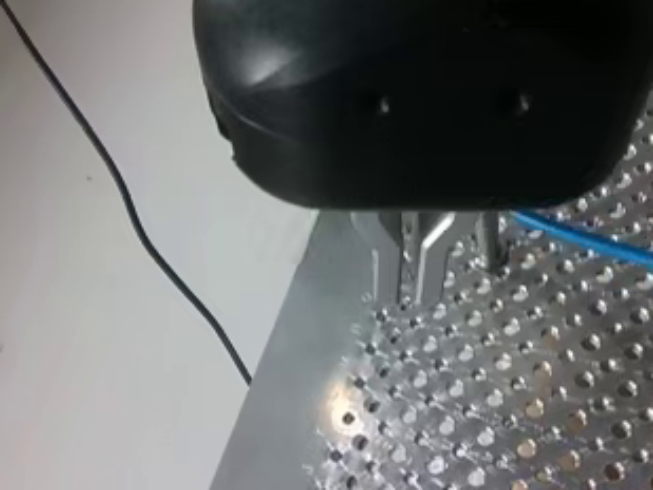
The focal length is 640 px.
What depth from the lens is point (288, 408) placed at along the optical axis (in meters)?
0.350

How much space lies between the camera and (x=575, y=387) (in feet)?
1.025

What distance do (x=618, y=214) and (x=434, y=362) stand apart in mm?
133

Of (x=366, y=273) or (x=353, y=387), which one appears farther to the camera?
(x=366, y=273)

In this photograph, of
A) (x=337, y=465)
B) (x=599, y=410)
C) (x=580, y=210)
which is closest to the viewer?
(x=599, y=410)

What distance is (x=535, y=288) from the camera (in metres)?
0.342

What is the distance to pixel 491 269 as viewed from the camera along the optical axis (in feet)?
1.163

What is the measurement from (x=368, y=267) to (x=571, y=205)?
0.397ft

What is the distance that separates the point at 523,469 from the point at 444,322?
0.281 ft

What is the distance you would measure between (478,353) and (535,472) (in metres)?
0.065

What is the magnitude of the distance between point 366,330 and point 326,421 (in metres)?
0.055

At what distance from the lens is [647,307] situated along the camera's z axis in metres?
0.321

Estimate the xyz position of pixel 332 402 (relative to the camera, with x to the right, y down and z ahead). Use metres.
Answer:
(0.003, 0.085, 0.345)

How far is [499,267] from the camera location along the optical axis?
0.354 meters

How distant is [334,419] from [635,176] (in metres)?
0.215

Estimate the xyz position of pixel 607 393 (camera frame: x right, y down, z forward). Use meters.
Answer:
(0.137, 0.073, 0.307)

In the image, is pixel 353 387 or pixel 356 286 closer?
pixel 353 387

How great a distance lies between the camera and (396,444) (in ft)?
1.065

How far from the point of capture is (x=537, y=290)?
13.45 inches

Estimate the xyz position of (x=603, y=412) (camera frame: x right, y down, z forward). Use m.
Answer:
(0.134, 0.081, 0.303)

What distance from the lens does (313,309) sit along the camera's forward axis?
1.229 ft

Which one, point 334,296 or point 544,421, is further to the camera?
point 334,296

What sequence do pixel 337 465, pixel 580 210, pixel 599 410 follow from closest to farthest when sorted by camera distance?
1. pixel 599 410
2. pixel 337 465
3. pixel 580 210
